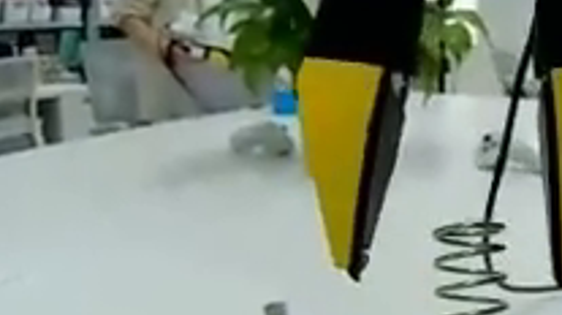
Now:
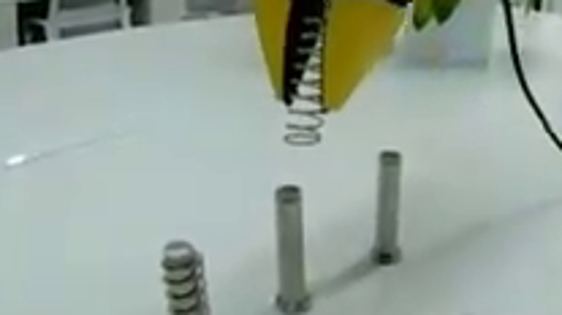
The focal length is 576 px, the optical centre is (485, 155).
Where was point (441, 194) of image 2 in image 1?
out of view
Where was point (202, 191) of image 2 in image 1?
out of view
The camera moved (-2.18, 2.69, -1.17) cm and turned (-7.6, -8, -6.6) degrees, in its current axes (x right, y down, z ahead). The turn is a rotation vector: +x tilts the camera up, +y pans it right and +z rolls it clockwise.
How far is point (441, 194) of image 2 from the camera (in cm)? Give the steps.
In image 1: out of view, so can't triangulate
Depth by eye ≈ 39.1 cm
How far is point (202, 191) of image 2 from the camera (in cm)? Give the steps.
In image 1: out of view, so can't triangulate
Depth by eye ≈ 34.9 cm
